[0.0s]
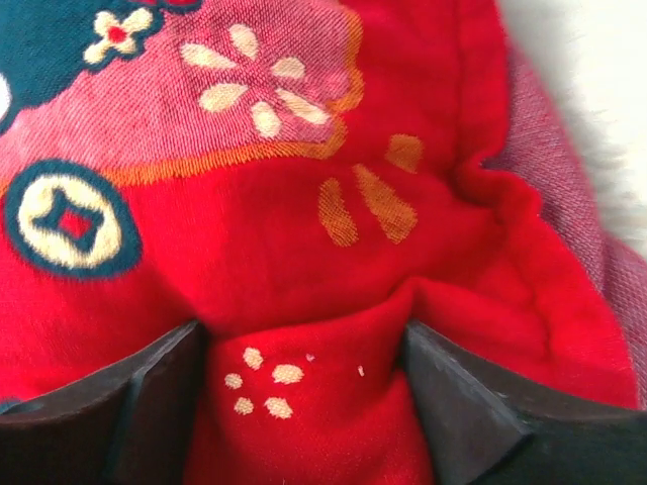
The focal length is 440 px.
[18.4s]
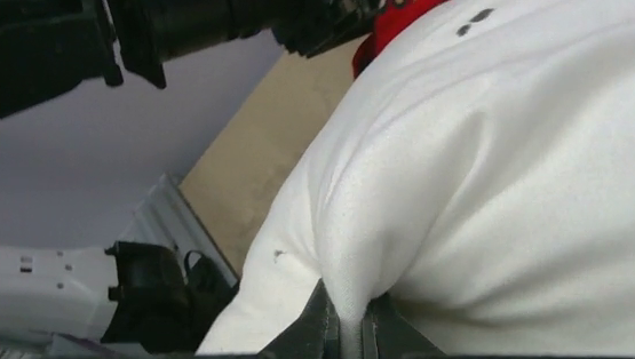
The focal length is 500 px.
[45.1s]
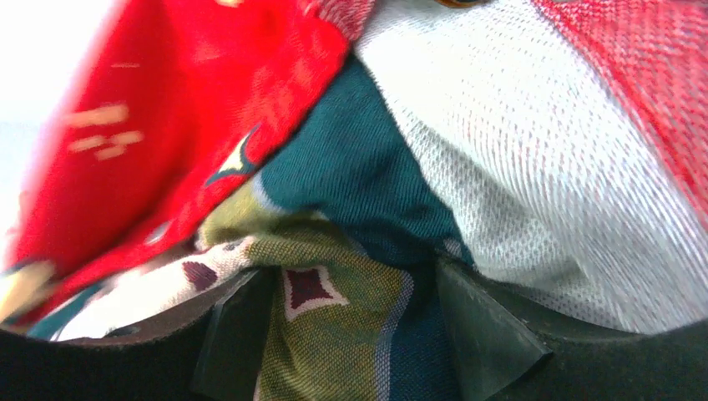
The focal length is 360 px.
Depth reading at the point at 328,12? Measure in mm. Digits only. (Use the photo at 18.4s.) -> 320
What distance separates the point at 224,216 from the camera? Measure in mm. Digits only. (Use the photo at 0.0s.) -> 109
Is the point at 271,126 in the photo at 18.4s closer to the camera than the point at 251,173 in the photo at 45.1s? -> No
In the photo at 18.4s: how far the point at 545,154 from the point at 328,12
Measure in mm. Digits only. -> 224
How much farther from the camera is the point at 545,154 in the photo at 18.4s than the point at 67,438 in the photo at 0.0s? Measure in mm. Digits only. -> 65
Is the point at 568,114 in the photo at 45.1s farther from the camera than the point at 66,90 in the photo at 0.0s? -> No
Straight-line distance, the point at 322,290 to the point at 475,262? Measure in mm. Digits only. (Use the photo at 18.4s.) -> 41
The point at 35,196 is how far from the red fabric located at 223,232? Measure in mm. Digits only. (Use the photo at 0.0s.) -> 55
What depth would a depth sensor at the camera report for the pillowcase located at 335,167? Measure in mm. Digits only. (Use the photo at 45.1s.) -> 115
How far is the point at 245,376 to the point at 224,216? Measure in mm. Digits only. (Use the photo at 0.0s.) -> 41
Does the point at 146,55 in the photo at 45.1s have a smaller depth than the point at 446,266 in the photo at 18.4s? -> No
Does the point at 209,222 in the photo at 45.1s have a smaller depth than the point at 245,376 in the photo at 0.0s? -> No
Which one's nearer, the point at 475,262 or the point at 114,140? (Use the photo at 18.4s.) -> point at 475,262
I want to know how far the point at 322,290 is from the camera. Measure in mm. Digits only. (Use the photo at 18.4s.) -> 120
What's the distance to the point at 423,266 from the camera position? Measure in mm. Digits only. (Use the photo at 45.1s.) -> 130
